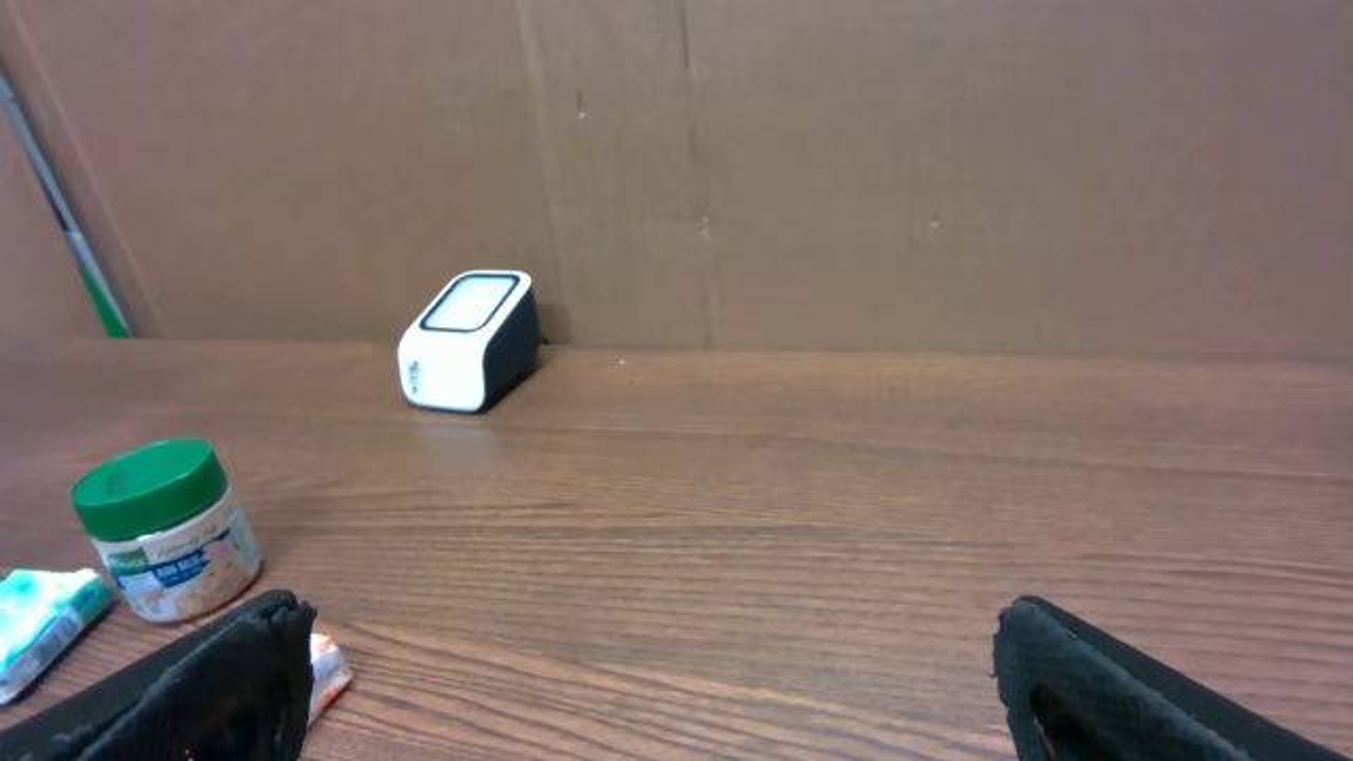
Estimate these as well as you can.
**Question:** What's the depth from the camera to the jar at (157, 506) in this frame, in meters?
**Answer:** 0.351 m.

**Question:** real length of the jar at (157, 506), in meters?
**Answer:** 0.098 m.

